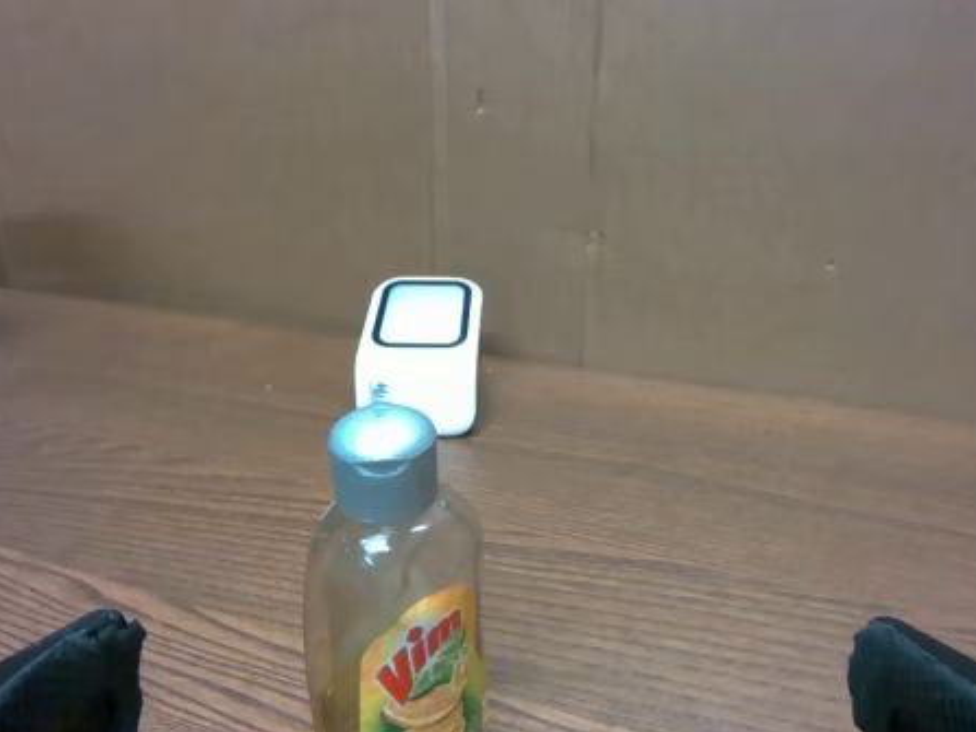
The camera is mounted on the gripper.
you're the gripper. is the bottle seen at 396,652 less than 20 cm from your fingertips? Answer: Yes
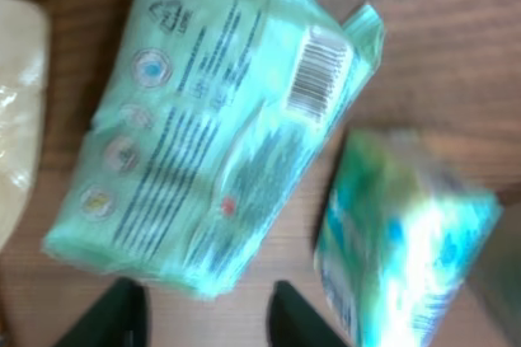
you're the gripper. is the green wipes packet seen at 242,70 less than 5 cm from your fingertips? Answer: No
